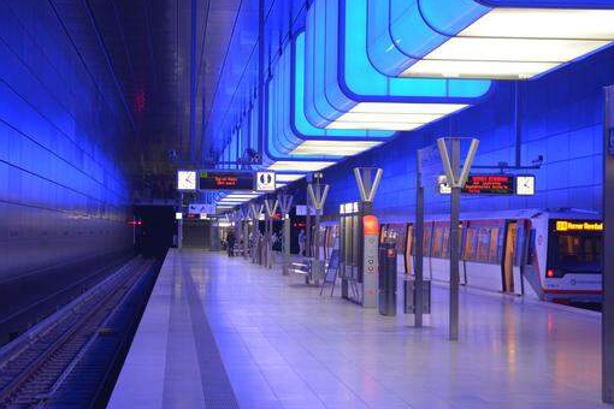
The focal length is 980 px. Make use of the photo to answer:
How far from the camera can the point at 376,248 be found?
20013mm

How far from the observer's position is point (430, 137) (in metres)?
40.1

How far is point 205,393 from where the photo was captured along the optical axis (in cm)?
921

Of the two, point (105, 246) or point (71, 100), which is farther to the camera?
point (105, 246)

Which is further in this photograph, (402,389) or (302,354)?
(302,354)

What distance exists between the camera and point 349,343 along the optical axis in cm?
1362

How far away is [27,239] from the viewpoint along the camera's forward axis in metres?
21.1

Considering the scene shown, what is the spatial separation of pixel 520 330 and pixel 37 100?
1258 centimetres

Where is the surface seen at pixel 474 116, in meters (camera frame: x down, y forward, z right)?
(-3.32, 36.89, 6.30)

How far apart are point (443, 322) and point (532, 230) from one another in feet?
33.6

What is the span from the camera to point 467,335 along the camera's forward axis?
49.3ft

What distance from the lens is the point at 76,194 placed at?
106 feet

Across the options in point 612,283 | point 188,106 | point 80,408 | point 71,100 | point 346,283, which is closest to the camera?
point 612,283

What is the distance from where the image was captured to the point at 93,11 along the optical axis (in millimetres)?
27750

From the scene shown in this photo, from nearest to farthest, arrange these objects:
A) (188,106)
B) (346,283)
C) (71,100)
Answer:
(346,283), (71,100), (188,106)

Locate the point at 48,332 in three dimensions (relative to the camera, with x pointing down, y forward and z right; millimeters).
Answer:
(2856, 21881, -5753)

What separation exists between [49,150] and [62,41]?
4.24m

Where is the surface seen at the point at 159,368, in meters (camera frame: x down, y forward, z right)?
(1.81, 10.81, -1.62)

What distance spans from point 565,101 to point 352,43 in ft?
33.7

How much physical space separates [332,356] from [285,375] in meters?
1.75

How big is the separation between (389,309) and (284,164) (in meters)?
21.5

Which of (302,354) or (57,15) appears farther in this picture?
(57,15)

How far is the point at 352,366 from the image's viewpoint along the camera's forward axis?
11272 millimetres
